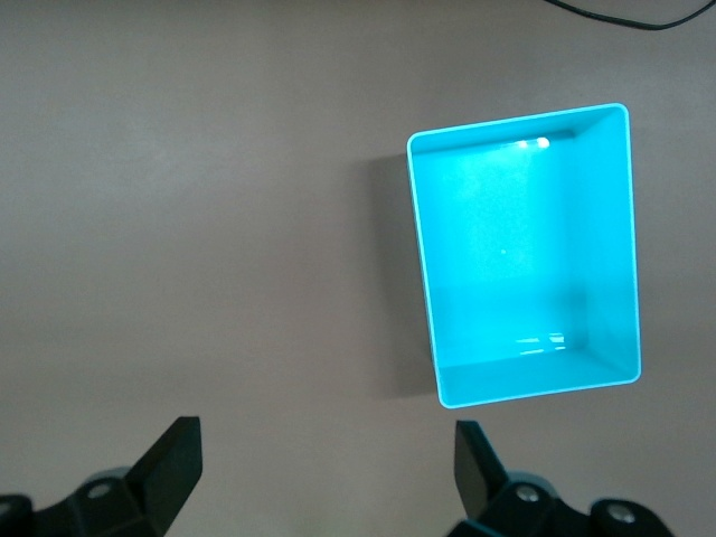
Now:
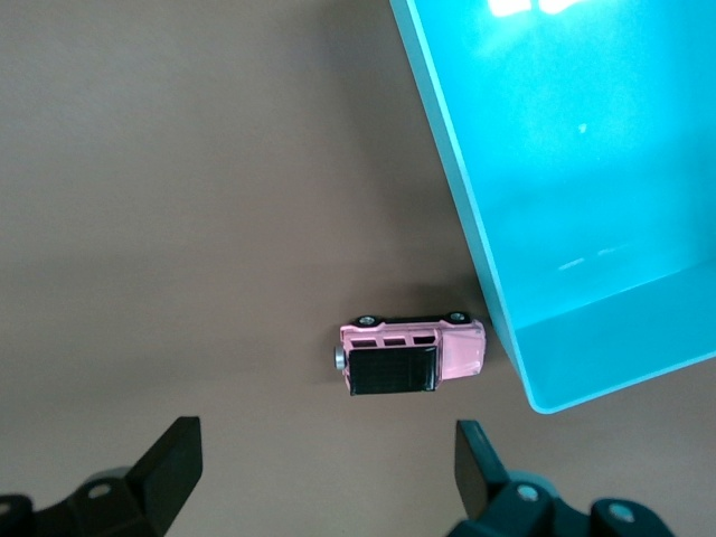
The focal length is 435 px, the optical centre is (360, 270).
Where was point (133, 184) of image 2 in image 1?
[252, 252]
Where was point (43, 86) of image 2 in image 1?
[216, 195]
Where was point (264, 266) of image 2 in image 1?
[319, 309]
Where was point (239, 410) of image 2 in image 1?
[288, 402]
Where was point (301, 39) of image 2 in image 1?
[359, 185]
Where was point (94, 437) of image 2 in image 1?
[189, 411]
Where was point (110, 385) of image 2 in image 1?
[208, 375]
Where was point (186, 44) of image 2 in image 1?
[296, 182]
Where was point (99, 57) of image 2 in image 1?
[249, 184]
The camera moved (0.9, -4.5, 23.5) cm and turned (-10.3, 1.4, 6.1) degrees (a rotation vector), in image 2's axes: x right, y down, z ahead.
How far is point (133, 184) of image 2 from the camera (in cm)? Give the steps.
Match in image 1: (252, 252)
Lens distortion: small
With the camera's turn undone = (252, 252) rotated by (10.3, -1.4, -6.1) degrees = (233, 185)
Shift in x = 233 - 133 = 100 px
Pixels from centre = 233 - 360 = -127 px
Depth = (focal length × move right - pixels from centre × move ahead) / shift = (435 × 0.9 - (-127) × 23.5) / 100 = (391.5 - (-2984.5)) / 100 = 3376 / 100 = 33.8 cm
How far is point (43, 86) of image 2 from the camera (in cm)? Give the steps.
Match in image 1: (216, 195)
Lens distortion: small
With the camera's turn undone = (216, 195) rotated by (10.3, -1.4, -6.1) degrees = (185, 128)
Shift in x = 185 - 43 = 142 px
Pixels from centre = 185 - 360 = -175 px
Depth = (focal length × move right - pixels from centre × move ahead) / shift = (435 × 0.9 - (-175) × 23.5) / 142 = (391.5 - (-4112.5)) / 142 = 4504 / 142 = 31.7 cm
